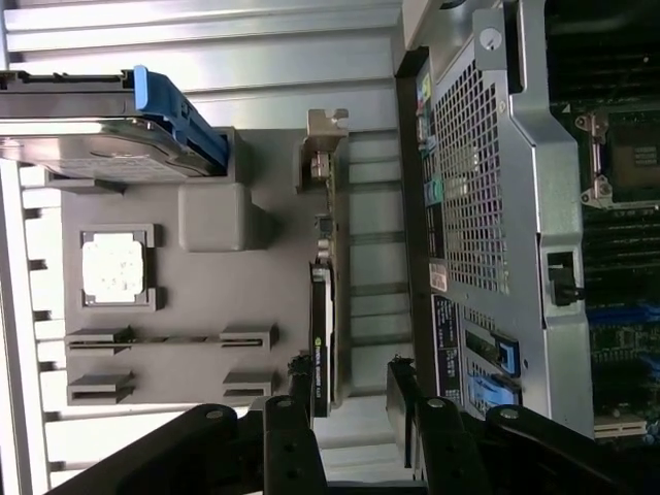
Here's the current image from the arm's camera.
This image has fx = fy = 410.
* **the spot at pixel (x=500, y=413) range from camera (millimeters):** 102
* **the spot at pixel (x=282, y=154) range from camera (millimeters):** 307
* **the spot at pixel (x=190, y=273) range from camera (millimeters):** 308
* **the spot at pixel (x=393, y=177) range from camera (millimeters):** 314
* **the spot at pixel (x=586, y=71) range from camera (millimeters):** 292
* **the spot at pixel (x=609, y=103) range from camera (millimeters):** 294
